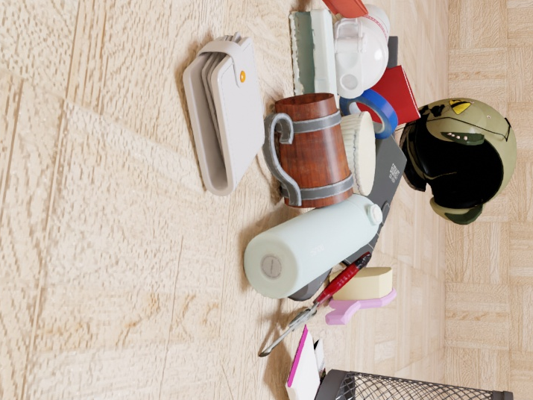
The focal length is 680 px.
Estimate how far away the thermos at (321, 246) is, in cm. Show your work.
Edges: (248, 282), (372, 202)
Actual size parallel to the image plane ≈ 15.8 cm
Apparent size = √((372 - 248)² + (282 - 202)²) = 148 px
Distance = focal length × actual size / apparent size = 680 × 15.8 / 148 = 72.6 cm
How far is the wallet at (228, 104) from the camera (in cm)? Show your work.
Edges: (207, 42), (233, 190)
Actual size parallel to the image plane ≈ 13.0 cm
Apparent size = √((233 - 207)² + (190 - 42)²) = 150 px
Distance = focal length × actual size / apparent size = 680 × 13.0 / 150 = 58.9 cm
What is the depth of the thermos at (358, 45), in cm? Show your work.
Edges: (366, 4), (366, 90)
Actual size parallel to the image plane ≈ 12.1 cm
Apparent size = 90 - 4 = 86 px
Distance = focal length × actual size / apparent size = 680 × 12.1 / 86 = 95.7 cm
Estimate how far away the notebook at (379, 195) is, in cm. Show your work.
Edges: (392, 135), (359, 257)
Actual size parallel to the image plane ≈ 19.9 cm
Apparent size = √((392 - 359)² + (257 - 135)²) = 126 px
Distance = focal length × actual size / apparent size = 680 × 19.9 / 126 = 107.4 cm
